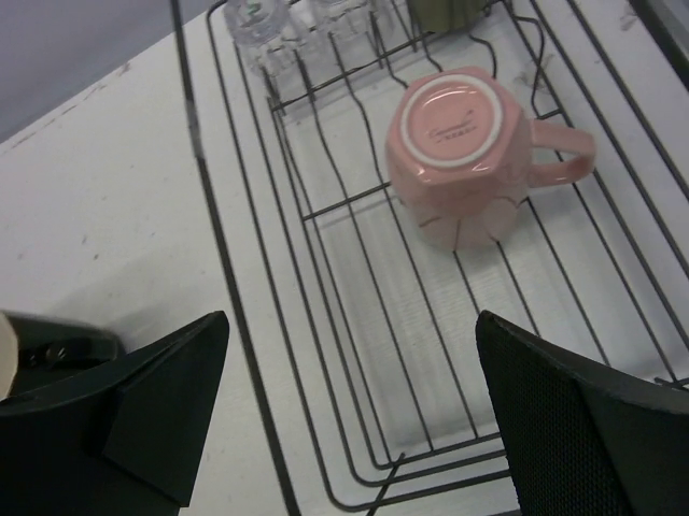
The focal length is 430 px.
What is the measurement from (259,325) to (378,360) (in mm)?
106

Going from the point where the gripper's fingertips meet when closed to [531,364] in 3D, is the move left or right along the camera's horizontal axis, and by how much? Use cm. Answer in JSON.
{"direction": "right", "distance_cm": 4.5}

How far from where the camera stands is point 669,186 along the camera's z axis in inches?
11.25

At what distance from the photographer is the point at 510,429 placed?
0.385ft

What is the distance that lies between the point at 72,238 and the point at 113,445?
442mm

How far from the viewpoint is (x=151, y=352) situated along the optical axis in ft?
0.34

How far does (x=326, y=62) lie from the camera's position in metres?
0.39

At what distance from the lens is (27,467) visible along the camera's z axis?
2.34 inches

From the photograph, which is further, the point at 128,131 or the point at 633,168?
the point at 128,131

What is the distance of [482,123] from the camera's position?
193 millimetres

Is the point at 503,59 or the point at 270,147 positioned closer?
the point at 503,59

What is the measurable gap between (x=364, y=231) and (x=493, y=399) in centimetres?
22.6

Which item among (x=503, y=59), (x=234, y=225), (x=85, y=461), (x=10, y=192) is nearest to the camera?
(x=85, y=461)

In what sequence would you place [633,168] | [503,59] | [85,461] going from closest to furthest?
[85,461] < [633,168] < [503,59]

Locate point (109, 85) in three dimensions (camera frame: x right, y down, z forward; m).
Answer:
(-0.274, -0.201, 0.469)

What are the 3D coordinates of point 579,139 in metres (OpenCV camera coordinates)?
(0.122, -0.068, 0.226)

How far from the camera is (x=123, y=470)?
8.3 centimetres

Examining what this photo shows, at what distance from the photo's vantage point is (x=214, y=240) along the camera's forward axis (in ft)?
1.26

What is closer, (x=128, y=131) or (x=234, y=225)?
(x=234, y=225)

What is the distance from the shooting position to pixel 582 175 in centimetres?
25.8

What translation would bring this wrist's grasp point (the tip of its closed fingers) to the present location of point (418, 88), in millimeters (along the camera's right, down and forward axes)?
(33, -104, 56)

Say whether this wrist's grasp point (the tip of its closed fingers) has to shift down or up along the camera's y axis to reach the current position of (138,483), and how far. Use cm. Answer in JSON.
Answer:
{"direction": "down", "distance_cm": 2.9}

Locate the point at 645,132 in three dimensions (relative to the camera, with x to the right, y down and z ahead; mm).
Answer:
(208, -94, 297)

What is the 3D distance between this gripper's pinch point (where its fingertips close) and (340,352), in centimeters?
18.7

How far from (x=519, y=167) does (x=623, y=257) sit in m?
0.14

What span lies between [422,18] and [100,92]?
366mm

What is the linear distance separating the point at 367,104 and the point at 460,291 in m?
0.18
